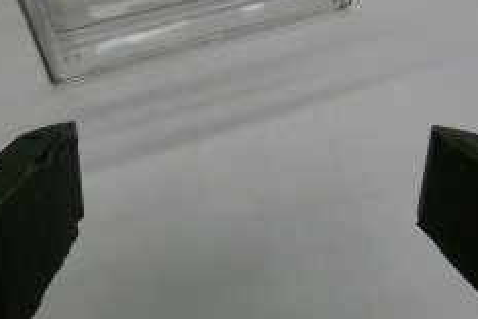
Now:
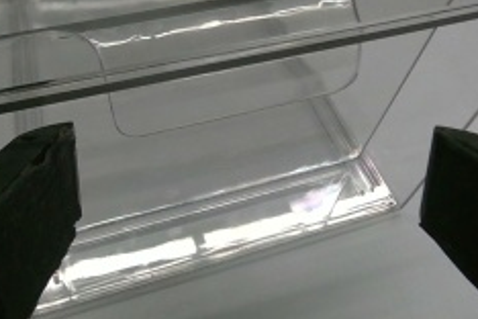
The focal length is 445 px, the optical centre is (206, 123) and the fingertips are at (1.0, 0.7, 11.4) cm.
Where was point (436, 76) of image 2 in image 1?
out of view
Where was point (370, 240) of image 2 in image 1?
[326, 28]
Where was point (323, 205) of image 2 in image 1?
[287, 6]
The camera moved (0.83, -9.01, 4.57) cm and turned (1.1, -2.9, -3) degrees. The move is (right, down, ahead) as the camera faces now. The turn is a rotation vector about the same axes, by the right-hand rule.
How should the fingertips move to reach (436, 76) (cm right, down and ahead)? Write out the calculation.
In image 1: out of view, so can't triangulate
Estimated depth ≈ 12.0 cm
Right of the camera = (x - centre x) * depth / focal length = (436 - 206) * 12.0 / 445 = 6.2 cm
Down from the camera = (y - centre y) * depth / focal length = (76 - 123) * 12.0 / 445 = -1.3 cm
Offset = (right, down, depth) - fingertips = (6.2, -1.3, 12.0) - (1.0, 0.7, 11.4) = (5.2, -2.0, 0.6) cm
Is that point where the fingertips would close? no
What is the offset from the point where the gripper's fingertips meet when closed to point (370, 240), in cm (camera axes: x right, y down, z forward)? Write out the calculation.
In image 1: (326, 28)
Lens distortion: small
Corrected for the turn = (326, 28) rotated by (-1.1, 2.9, 3) degrees = (355, 43)
Shift in y = 43 - 240 = -197 px
Pixels from centre = 43 - 123 = -80 px
Depth = (focal length * move down - pixels from centre * move ahead) / shift = (445 * (-9.01) - (-80) * 4.57) / (-197) = (-4009.45 - (-365.6)) / (-197) = -3643.85 / (-197) = 18.5 cm
Right of the camera = (x - centre x) * depth / focal length = (370 - 206) * 18.5 / 445 = 6.8 cm
Down from the camera = (y - centre y) * depth / focal length = (240 - 123) * 18.5 / 445 = 4.9 cm
Offset = (right, down, depth) - fingertips = (6.8, 4.9, 18.5) - (1.0, 0.7, 11.4) = (5.8, 4.2, 7.1) cm
Is that point where the fingertips would close? no
